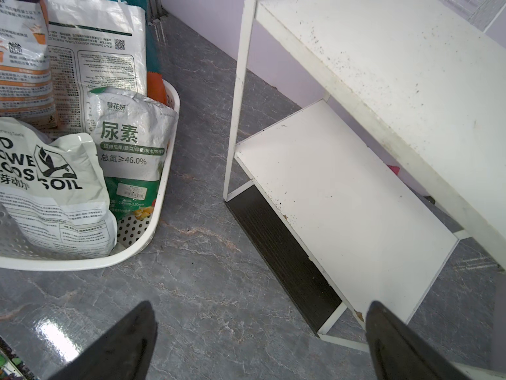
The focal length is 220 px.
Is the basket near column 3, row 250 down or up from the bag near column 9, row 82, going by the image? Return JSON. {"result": "down"}
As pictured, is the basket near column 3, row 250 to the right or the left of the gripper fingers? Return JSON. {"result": "left"}
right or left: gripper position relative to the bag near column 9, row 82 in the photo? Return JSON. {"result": "right"}
